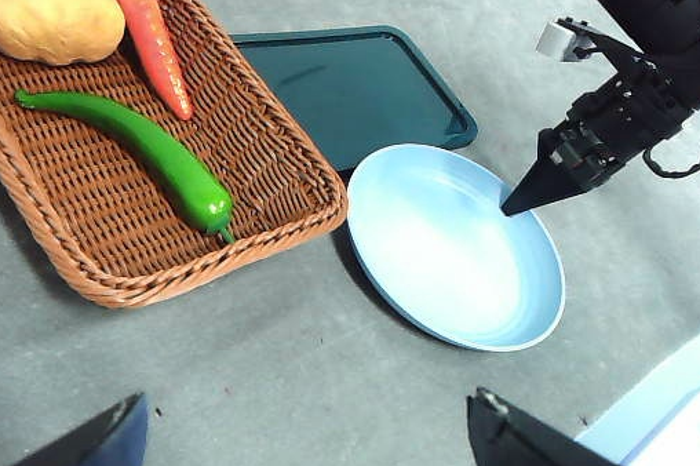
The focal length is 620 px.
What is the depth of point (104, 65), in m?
0.467
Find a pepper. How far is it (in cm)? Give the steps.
Position in the image: (142, 149)
Endpoints: (54, 91), (230, 215)
Size in the image = √((230 − 54)² + (215 − 91)²) = 215 px
Physical size ≈ 14.3 cm
Distance = focal length × physical size ÷ size in the image = 620 × 14.3 ÷ 215 = 41.2 cm
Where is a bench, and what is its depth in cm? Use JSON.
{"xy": [244, 368], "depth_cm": 39.1}
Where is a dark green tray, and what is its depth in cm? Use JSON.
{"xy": [356, 86], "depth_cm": 59.5}
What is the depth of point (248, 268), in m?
0.434
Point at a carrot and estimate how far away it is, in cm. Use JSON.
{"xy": [146, 24], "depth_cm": 44.8}
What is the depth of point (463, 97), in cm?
66.4
